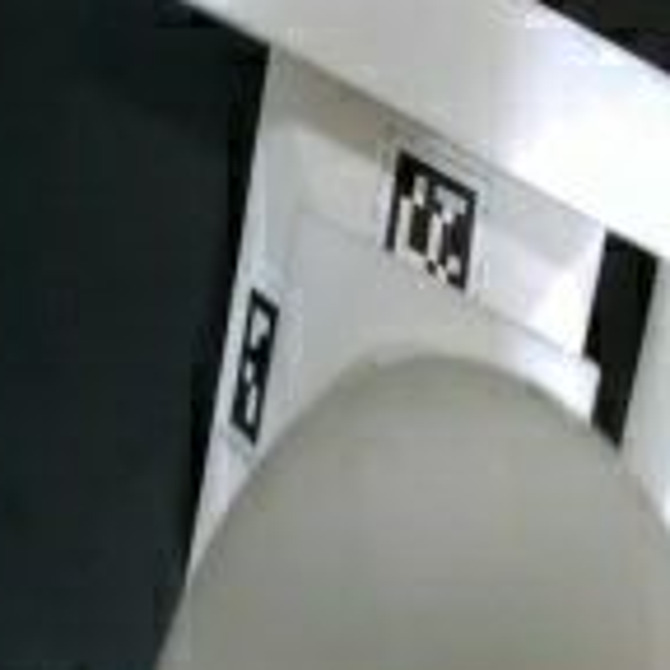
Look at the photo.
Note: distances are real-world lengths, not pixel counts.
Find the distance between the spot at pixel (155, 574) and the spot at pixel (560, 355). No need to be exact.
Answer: 12 cm.
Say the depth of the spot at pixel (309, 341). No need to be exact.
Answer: 13 cm.
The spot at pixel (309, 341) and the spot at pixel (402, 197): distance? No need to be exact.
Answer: 5 cm.
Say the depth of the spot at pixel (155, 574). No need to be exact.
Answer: 20 cm.
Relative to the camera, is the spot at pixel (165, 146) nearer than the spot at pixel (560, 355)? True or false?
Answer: False.
